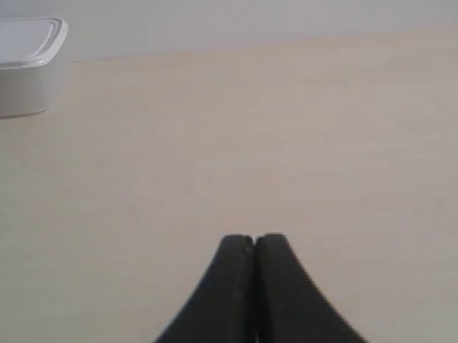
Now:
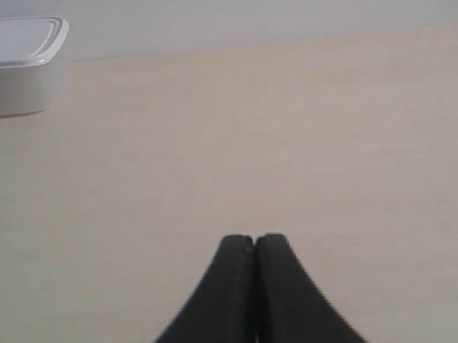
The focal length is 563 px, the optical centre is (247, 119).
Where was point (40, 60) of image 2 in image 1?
[40, 60]
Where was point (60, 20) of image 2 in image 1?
[59, 20]
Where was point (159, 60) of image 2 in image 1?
[159, 60]
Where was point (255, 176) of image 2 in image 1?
[255, 177]
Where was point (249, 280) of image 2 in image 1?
on the gripper
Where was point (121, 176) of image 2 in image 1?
[121, 177]
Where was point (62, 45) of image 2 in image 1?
[61, 45]
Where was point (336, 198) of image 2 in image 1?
[335, 198]
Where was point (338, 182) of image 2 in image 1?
[338, 182]
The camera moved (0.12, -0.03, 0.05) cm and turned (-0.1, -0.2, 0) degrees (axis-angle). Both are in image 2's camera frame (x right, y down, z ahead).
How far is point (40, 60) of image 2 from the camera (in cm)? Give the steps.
In image 1: (40, 60)
Lens distortion: small
Without the rotation = (40, 60) rotated by (0.1, 0.2, 0) degrees = (42, 59)
Shift in x = 42 - 40 = 2 px, too small to triangulate
Depth by eye ≈ 55.0 cm
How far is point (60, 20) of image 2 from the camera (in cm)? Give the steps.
In image 1: (59, 20)
Lens distortion: small
Without the rotation = (59, 20) rotated by (0.1, 0.2, 0) degrees = (61, 19)
Shift in x = 61 - 60 = 1 px, too small to triangulate
Depth by eye ≈ 63.7 cm
